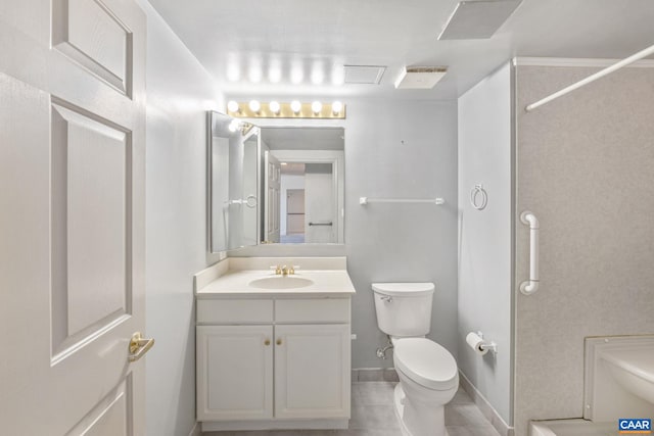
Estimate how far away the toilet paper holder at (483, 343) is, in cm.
211.1
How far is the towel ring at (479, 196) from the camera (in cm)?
228.1
